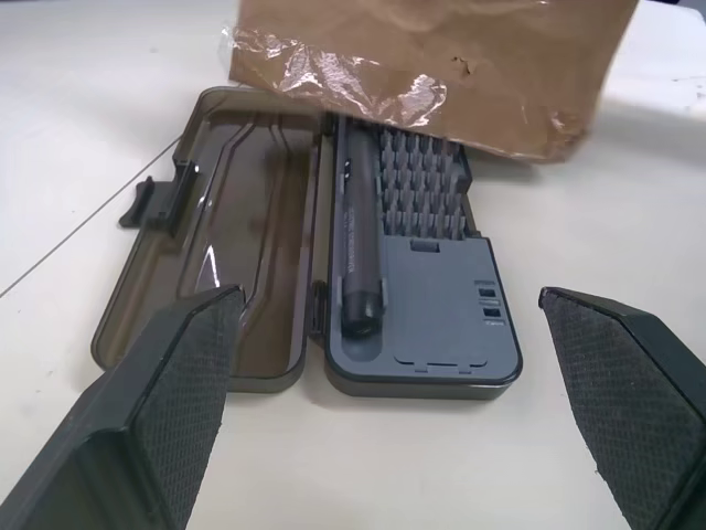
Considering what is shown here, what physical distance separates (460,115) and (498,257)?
84mm

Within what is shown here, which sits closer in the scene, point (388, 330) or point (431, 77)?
point (388, 330)

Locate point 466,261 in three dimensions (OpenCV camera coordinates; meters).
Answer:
(0.052, -0.003, 0.201)

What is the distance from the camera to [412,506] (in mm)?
146

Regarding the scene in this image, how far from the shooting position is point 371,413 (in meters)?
0.166

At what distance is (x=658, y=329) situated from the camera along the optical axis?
71mm

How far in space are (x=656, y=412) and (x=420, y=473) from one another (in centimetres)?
10.6

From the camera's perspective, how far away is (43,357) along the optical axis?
168 mm

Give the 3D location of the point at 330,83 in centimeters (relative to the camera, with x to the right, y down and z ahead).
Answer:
(-1.3, -10.4, 24.4)

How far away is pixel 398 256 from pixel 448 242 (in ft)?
0.089

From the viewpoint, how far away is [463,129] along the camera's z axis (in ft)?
0.801

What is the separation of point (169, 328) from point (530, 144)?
228mm

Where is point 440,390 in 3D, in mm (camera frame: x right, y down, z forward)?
(33, 47, 166)

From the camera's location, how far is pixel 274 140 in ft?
0.856

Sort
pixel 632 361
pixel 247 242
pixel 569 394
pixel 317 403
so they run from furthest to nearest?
1. pixel 247 242
2. pixel 317 403
3. pixel 569 394
4. pixel 632 361

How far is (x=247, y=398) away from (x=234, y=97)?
20.1 cm

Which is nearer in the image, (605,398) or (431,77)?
(605,398)

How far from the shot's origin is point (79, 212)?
22.0cm

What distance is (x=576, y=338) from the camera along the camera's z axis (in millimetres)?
88

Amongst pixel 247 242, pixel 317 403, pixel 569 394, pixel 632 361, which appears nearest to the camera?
pixel 632 361

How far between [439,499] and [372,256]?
0.095m

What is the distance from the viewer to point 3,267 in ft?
0.638

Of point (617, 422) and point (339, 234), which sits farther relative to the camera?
point (339, 234)
